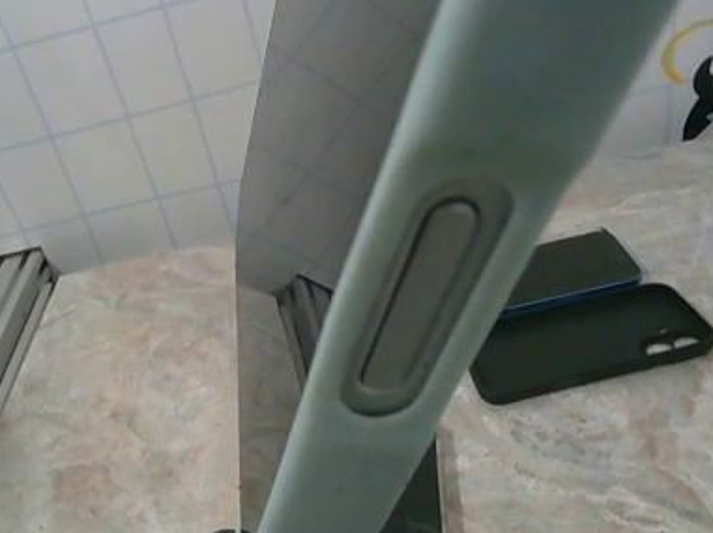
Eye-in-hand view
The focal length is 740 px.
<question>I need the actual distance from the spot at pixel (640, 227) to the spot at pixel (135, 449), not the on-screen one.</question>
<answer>417 mm</answer>
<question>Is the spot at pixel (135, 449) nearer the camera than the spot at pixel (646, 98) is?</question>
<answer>yes</answer>
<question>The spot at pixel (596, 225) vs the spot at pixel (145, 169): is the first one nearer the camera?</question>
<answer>yes</answer>
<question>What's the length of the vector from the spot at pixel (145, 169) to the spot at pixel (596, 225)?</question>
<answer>422 mm</answer>
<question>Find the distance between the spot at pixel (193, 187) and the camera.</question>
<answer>734 mm</answer>
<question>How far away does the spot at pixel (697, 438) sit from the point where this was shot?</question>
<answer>411 mm</answer>
